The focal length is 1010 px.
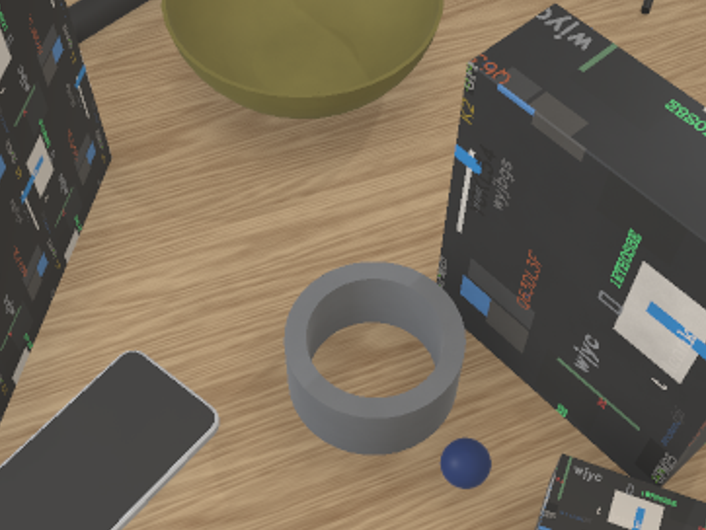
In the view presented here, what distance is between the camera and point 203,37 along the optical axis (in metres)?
0.719

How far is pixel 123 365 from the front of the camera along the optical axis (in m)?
0.587

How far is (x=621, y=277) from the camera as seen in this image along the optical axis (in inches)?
18.11

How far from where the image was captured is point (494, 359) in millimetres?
601

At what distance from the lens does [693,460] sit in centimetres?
56.5

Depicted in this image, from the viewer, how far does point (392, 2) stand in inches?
29.09

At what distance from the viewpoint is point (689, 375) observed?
0.461 metres

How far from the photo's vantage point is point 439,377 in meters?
0.540

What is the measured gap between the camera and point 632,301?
46.3cm
